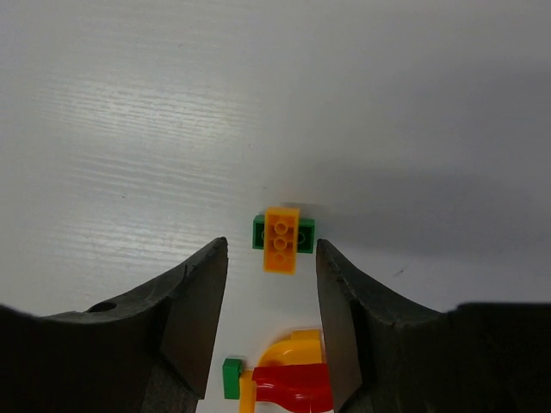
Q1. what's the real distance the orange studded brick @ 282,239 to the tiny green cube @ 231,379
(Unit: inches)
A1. About 3.9 inches.

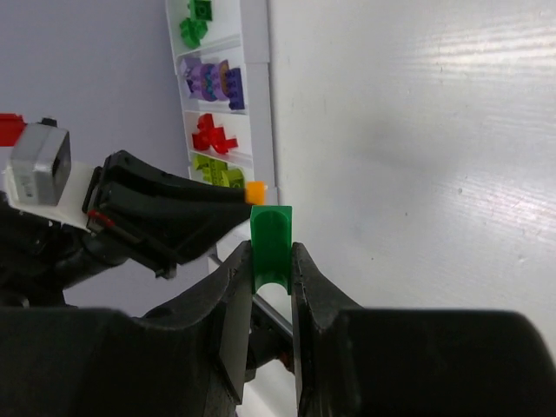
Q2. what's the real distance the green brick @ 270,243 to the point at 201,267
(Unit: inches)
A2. About 30.5 inches.

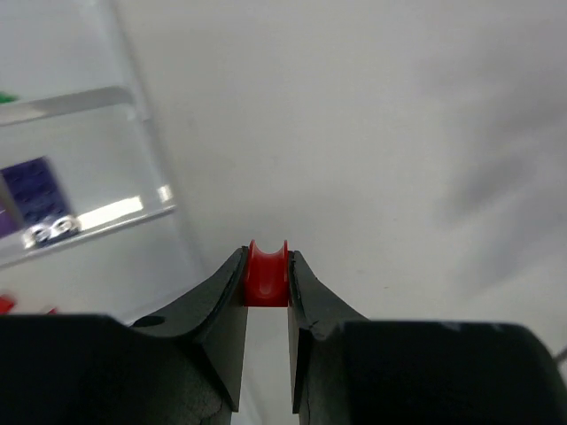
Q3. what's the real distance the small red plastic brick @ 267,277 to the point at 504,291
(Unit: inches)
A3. About 18.7 inches.

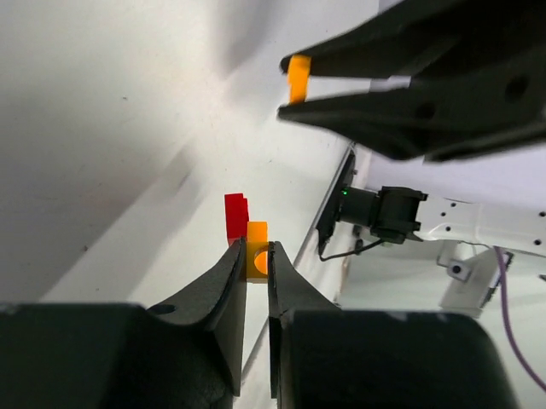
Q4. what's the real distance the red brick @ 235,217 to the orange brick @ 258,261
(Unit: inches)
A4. About 1.0 inches.

